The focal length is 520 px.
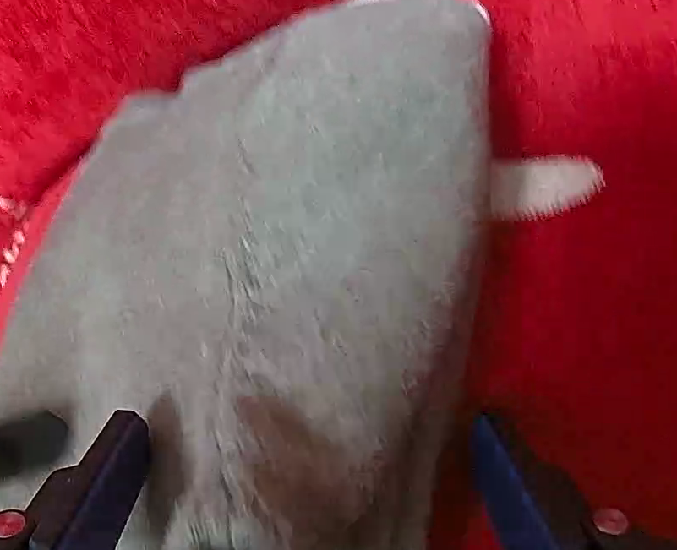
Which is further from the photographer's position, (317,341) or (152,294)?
(152,294)

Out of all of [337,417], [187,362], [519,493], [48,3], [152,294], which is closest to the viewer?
[519,493]

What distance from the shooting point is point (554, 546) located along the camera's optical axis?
0.227 feet

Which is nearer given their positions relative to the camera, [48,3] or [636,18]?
[636,18]

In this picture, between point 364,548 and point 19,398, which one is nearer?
point 364,548

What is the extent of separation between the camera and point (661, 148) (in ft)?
0.396

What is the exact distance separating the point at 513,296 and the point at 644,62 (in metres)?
0.090

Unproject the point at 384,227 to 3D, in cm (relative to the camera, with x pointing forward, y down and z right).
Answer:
(13.4, -1.2, 1.2)

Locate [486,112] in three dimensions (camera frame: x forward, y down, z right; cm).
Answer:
(14.5, -4.8, 4.4)

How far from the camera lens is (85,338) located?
168 millimetres

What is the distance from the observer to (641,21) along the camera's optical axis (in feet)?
0.464

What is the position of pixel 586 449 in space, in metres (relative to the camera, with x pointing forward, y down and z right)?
(0.101, 0.038, 0.055)

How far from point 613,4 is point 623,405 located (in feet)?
0.466

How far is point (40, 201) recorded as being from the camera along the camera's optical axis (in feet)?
1.544

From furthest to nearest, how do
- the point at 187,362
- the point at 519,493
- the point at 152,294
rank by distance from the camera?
the point at 152,294, the point at 187,362, the point at 519,493

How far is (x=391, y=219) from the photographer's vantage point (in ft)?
0.441

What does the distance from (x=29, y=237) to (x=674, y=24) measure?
51.7cm

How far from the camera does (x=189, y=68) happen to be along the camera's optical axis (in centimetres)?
29.8

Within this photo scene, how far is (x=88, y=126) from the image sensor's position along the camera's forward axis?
1.164ft

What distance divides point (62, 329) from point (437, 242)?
0.472ft

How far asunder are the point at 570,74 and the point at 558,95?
1.0 cm

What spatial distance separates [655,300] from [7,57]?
371 millimetres

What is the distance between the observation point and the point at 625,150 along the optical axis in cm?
12.7
